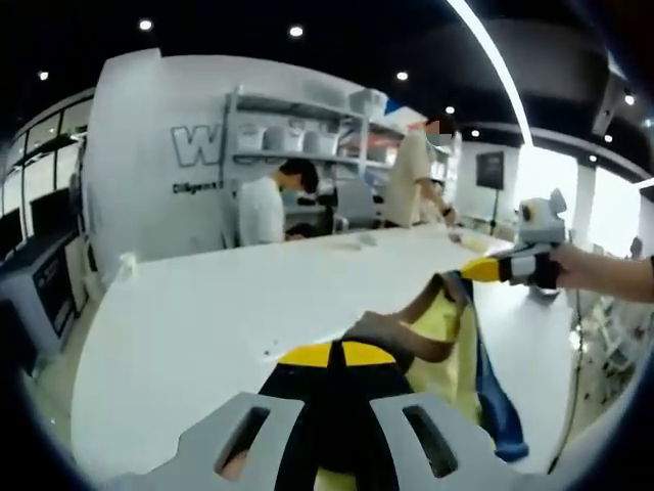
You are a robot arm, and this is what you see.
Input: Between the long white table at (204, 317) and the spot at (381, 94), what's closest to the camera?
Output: long white table at (204, 317)
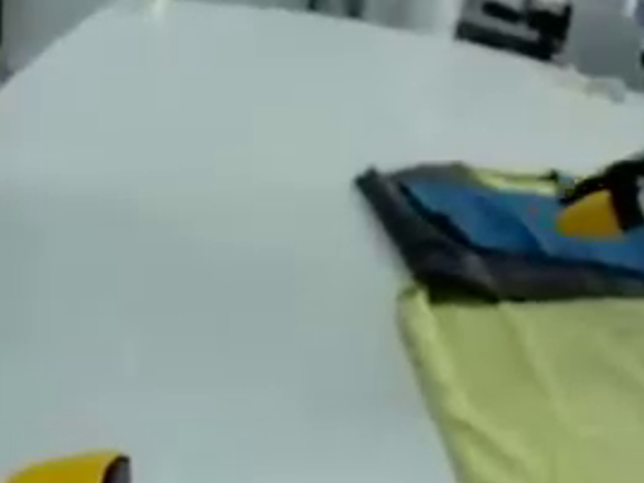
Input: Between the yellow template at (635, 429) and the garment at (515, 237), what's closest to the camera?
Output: yellow template
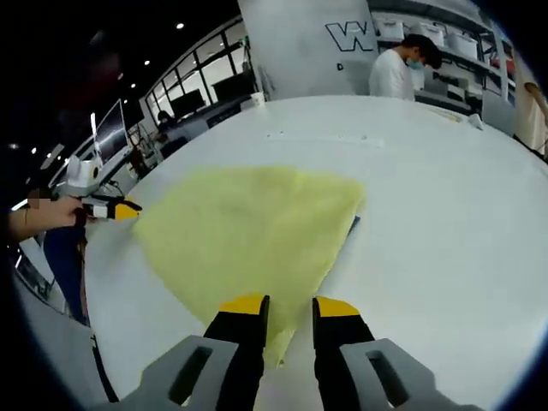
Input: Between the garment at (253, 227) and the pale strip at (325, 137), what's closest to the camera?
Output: garment
